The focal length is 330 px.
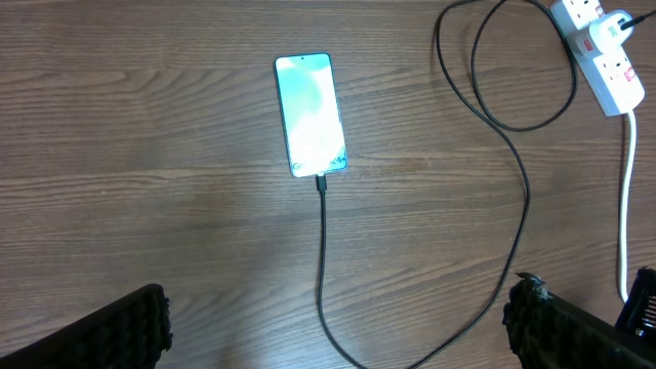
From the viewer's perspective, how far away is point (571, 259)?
525 mm

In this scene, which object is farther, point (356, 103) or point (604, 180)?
point (604, 180)

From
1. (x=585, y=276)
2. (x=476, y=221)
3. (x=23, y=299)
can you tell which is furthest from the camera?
(x=585, y=276)

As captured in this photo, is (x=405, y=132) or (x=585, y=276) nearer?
(x=405, y=132)

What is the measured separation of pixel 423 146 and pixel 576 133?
0.266m

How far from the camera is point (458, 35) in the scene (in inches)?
19.26

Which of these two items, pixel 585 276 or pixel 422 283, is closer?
pixel 422 283

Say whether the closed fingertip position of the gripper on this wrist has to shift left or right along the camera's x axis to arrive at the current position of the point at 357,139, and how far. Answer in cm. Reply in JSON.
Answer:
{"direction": "right", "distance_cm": 4.0}

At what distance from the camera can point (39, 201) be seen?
386 millimetres

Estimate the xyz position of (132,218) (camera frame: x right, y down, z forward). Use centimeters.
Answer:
(-24.0, 4.1, 40.5)

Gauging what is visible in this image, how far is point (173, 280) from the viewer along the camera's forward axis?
41.4cm

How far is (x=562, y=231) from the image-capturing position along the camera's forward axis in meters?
0.522

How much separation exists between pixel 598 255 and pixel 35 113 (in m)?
0.820

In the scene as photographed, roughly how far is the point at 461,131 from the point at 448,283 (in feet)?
0.733

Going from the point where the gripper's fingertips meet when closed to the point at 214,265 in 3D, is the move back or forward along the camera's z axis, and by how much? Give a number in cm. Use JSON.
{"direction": "forward", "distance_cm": 32.8}

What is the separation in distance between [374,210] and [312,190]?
0.092 m

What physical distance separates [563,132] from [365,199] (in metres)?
0.343

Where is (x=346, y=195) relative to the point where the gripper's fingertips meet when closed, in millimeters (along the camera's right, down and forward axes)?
(26, -20, 361)

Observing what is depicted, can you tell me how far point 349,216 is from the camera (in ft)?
1.498

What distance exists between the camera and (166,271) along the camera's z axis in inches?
16.23

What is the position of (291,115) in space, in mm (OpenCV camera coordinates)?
(-48, -91, 434)

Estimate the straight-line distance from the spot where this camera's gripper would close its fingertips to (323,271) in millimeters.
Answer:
362

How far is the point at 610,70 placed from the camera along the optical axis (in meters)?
0.508

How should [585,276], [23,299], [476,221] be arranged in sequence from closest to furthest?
[23,299] → [476,221] → [585,276]

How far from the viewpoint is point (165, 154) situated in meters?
0.412

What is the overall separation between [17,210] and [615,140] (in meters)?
0.853

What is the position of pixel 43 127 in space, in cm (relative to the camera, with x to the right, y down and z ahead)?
(-33.5, -6.8, 38.7)
